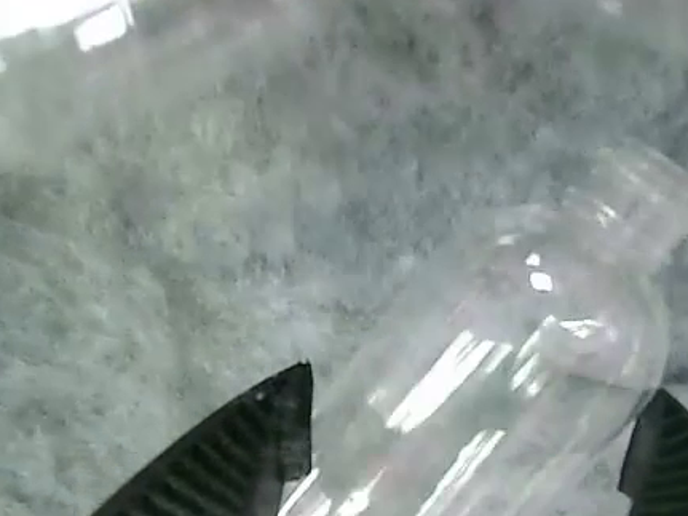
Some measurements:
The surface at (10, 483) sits 17 centimeters from the camera.
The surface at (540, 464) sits 15 centimeters from the camera.
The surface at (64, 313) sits 16 centimeters from the camera.
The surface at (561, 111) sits 13 centimeters from the camera.
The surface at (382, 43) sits 13 centimeters from the camera.
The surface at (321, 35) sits 13 centimeters from the camera.
